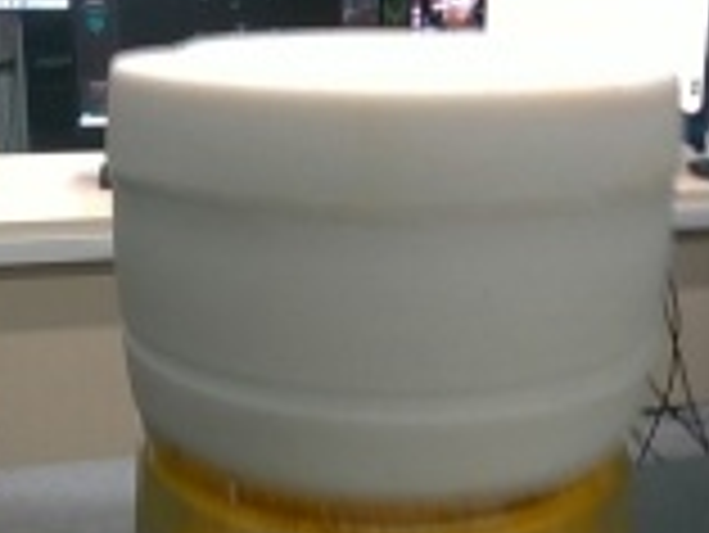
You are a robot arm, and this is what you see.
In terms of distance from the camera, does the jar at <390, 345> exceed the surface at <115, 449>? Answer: No.
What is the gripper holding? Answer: No gripper is visible
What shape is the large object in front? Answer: Round, like a cylinder
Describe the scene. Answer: A large, smooth white cylindrical piece sits on top of something yellow or amber and fills most of the view. Behind it is a blurry light-coloured desk with dark screens or equipment on it. Thin dark crossing legs or wires stand on a grey floor at the right.
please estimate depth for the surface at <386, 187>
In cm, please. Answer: Close to 8 cm.
